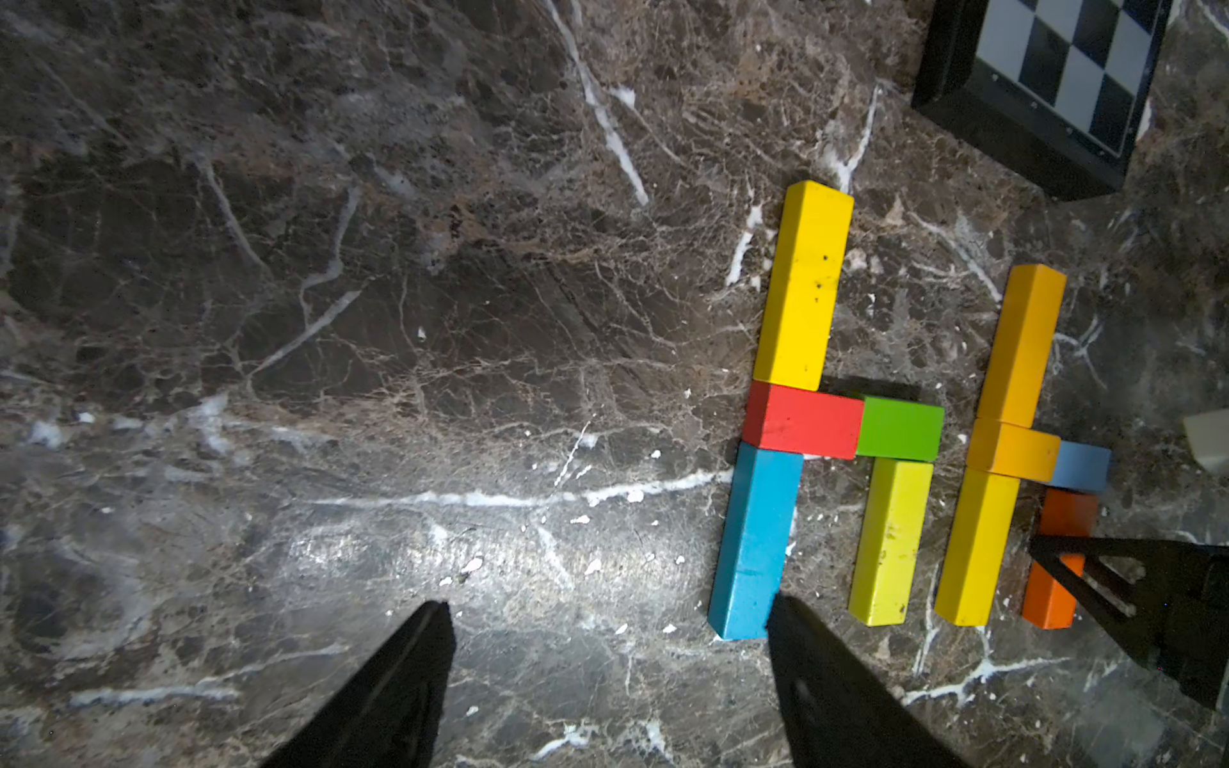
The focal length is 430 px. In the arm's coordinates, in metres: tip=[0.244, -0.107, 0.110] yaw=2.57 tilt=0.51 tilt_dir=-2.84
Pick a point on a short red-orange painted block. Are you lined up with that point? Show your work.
Short red-orange painted block: pixel (795, 420)
Spot straight below the gripper: (529, 479)
Offset right in the picture ≈ 0.126 m
Offset up in the picture ≈ 0.018 m
Picture right, in the arm's axes = (cos(yaw), sin(yaw)) = (cos(2.57), sin(2.57)) = (-0.841, 0.541)
Picture up, in the arm's axes = (-sin(yaw), cos(yaw)) = (-0.541, -0.841)
Move = offset right × picture right + offset up × picture up = 0.126 × (-0.841, 0.541) + 0.018 × (-0.541, -0.841) = (-0.116, 0.053) m
New position = tip + move = (0.244, -0.107) + (-0.116, 0.053) = (0.128, -0.054) m
Distance to move = √((-0.116)² + 0.053²) = 0.128 m
Lined up (within 0.02 m)? 0.128 ≥ 0.02, so no
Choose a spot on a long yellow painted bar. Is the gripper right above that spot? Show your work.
Long yellow painted bar: pixel (988, 491)
Spot straight below the gripper: (529, 479)
Offset right in the picture ≈ 0.274 m
Offset up in the picture ≈ -0.033 m
Picture right, in the arm's axes = (cos(yaw), sin(yaw)) = (cos(2.57), sin(2.57)) = (-0.841, 0.541)
Picture up, in the arm's axes = (-sin(yaw), cos(yaw)) = (-0.541, -0.841)
Move = offset right × picture right + offset up × picture up = 0.274 × (-0.841, 0.541) + (-0.033) × (-0.541, -0.841) = (-0.213, 0.176) m
New position = tip + move = (0.244, -0.107) + (-0.213, 0.176) = (0.031, 0.069) m
Distance to move = √((-0.213)² + 0.176²) = 0.276 m
Lined up (within 0.02 m)? 0.276 ≥ 0.02, so no
